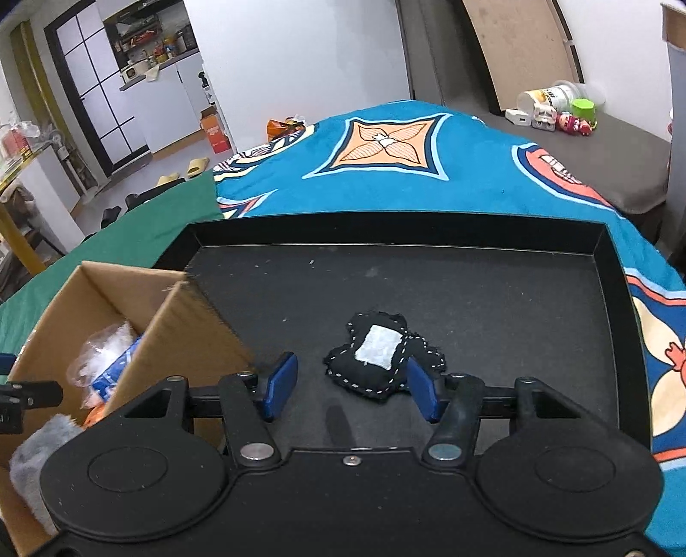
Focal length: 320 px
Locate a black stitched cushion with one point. (377, 360)
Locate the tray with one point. (471, 300)
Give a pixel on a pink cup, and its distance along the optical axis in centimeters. There isn't a pink cup in this view.
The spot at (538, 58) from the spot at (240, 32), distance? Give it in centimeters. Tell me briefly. Somewhere around 115.4 centimetres.
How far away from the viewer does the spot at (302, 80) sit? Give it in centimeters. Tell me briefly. Approximately 122.2 centimetres.
